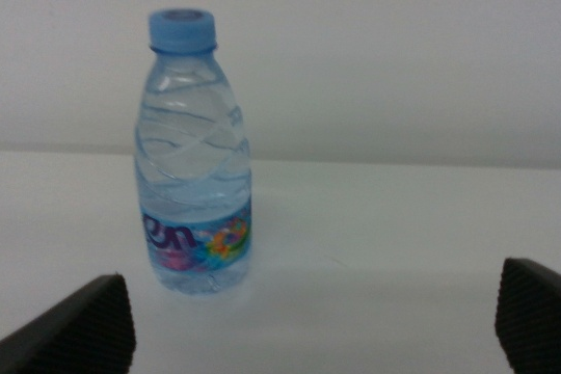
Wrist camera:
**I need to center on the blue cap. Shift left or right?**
Left

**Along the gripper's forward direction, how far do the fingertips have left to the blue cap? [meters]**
0.13 m

